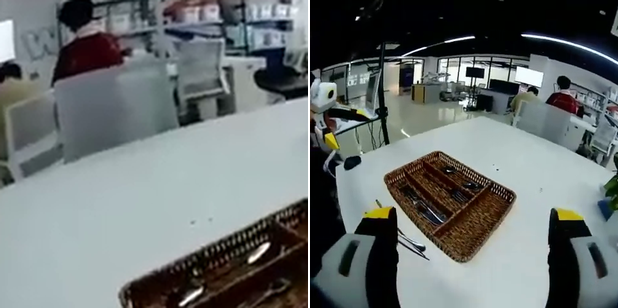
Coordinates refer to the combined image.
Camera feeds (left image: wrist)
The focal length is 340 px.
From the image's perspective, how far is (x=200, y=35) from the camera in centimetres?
469.8

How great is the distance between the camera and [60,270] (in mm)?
561

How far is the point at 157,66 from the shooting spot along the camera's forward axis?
1.285 m

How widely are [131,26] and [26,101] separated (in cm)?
310.4

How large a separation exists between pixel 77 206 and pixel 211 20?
14.818 ft

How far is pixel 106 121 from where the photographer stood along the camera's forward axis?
1259 mm

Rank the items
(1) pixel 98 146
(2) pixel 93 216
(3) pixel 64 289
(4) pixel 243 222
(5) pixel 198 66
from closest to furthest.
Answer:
(3) pixel 64 289 < (4) pixel 243 222 < (2) pixel 93 216 < (1) pixel 98 146 < (5) pixel 198 66

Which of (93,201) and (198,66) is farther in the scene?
(198,66)

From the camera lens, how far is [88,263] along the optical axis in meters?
0.564

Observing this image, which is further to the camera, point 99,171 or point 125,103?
point 125,103

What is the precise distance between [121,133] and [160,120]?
157 mm

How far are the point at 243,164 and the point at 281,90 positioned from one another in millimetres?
1229

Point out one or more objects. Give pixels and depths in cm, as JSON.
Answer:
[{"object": "white worktop", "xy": [67, 225], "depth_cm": 70.3}]

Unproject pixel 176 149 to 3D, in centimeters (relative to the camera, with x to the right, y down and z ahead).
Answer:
(6.6, -1.3, 99.2)

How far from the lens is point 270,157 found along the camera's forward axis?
2.660 feet

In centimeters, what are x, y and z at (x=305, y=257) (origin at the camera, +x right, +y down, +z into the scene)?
(20.2, 14.5, 41.2)

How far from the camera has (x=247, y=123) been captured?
1.106m

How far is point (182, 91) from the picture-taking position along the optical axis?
9.752 feet
